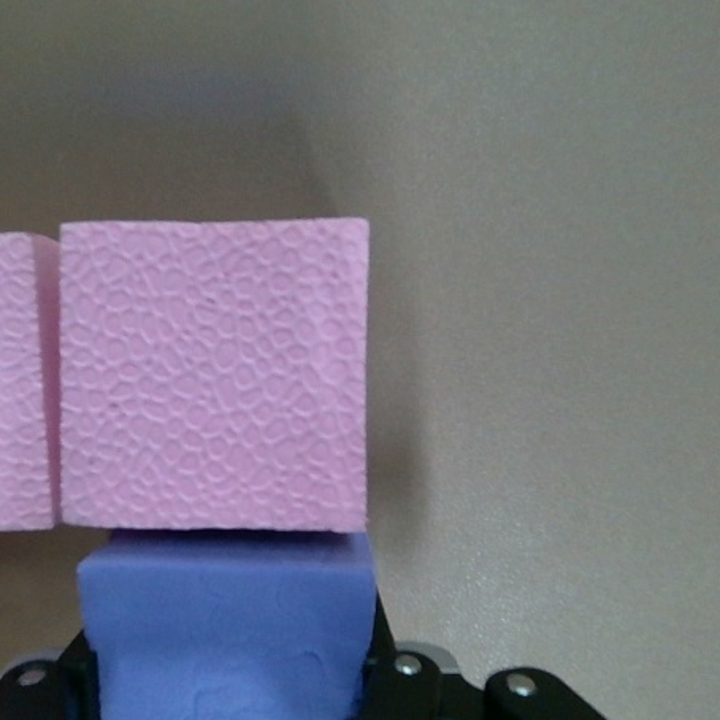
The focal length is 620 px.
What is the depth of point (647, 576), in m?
0.171
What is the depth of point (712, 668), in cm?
17.0
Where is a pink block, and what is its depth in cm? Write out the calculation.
Location: (214, 337)
Edge pixels: (214, 224), (214, 527)
Apparent size = 527 - 224 = 303 px
True size ≈ 5.8 cm
Distance = focal length · true size / apparent size = 620 · 5.8 / 303 = 11.9 cm
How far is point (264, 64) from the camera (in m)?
0.177
